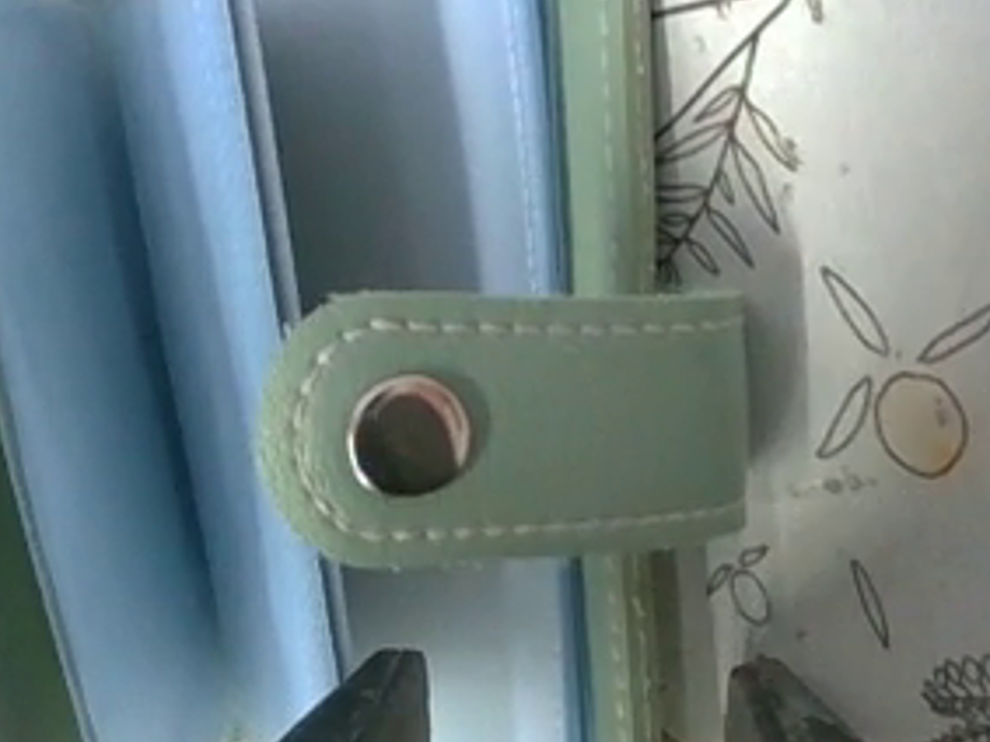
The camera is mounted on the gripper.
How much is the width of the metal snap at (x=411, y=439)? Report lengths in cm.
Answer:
1.0cm.
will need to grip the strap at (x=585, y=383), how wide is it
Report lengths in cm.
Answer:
2.2cm.
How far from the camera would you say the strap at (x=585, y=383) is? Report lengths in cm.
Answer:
12.8cm.
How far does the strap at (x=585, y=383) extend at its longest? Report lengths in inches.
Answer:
1.7in.
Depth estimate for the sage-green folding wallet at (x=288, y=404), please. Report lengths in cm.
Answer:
11.9cm.
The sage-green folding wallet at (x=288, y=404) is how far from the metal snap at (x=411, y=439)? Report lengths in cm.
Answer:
1.0cm.
